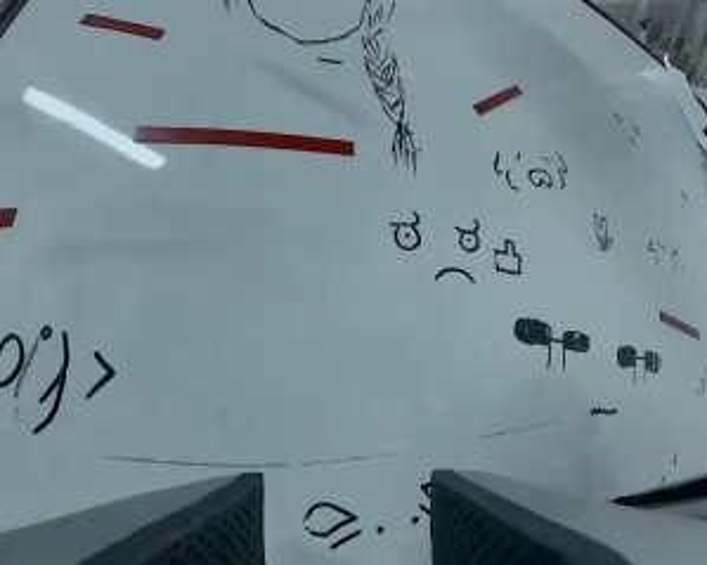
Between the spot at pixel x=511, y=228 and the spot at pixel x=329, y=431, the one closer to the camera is the spot at pixel x=329, y=431.
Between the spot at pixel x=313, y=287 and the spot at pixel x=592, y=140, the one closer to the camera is the spot at pixel x=313, y=287.
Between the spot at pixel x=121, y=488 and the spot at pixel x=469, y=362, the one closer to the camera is the spot at pixel x=121, y=488.
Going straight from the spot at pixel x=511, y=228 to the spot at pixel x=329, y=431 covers 18.6cm.
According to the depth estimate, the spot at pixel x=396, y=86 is 24.4cm from the camera.
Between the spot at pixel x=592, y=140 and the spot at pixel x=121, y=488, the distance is 47.3cm.
